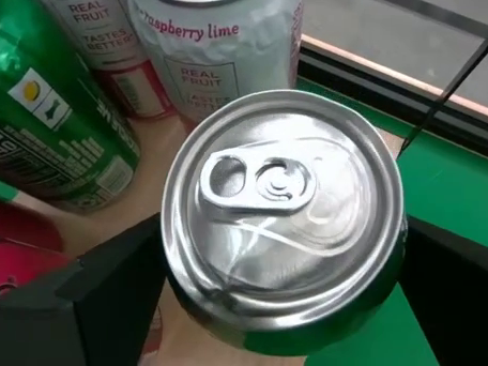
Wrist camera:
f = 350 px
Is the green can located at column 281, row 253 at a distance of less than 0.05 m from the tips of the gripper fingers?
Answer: yes
